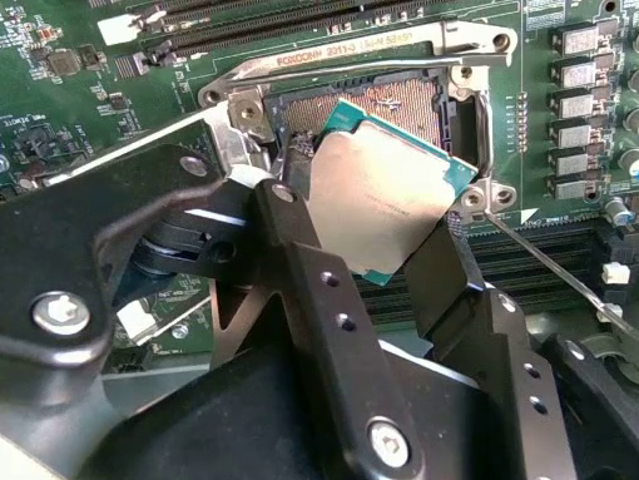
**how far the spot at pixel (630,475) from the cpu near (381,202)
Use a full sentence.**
The cpu near (381,202) lies at a distance from the spot at pixel (630,475) of about 87 millimeters.

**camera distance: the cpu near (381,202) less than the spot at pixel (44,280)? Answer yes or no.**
no

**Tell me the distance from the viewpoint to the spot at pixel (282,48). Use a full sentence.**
From where the picture was taken, the spot at pixel (282,48) is about 154 millimeters away.

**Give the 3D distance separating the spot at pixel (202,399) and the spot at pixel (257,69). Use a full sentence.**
The spot at pixel (257,69) lies at a distance from the spot at pixel (202,399) of about 120 millimeters.

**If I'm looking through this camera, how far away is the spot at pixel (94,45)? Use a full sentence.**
From the viewpoint of this photo, the spot at pixel (94,45) is 158 millimeters away.

